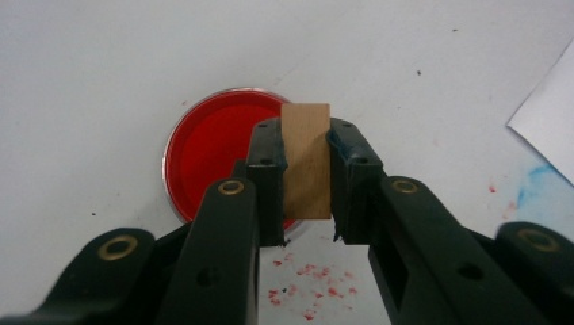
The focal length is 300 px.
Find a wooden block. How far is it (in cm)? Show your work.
Location: (305, 118)
Edges: (305, 104), (305, 218)
Span in the image = 218 − 104 = 114 px
Actual span ≈ 3.9 cm
Distance from the camera = focal length × actual span ÷ span in the image = 300 × 3.9 ÷ 114 = 10.3 cm
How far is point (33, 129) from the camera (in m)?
0.161
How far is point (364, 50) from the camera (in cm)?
17.0
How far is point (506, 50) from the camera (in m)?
0.170
